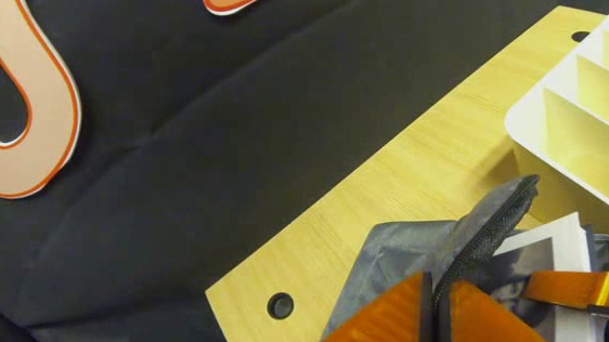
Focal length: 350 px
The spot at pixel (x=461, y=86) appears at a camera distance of 64 cm.
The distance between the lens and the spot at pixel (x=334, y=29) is 44 cm.
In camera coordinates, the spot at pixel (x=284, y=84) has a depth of 47 cm.
